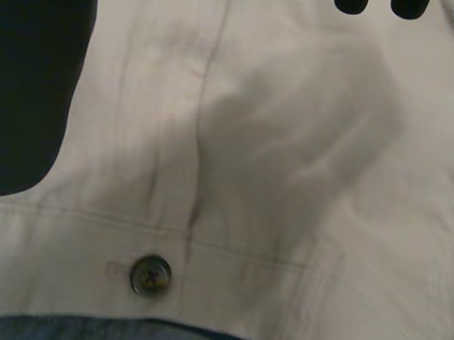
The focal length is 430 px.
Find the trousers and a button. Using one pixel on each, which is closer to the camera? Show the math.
Trousers: at (344, 145), depth ≈ 24.6 cm
Button: at (150, 274), depth ≈ 17.9 cm
Compare the depths: 17.9 < 24.6
Closer: button
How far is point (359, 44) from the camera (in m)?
0.266
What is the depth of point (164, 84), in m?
0.214
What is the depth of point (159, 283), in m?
0.180
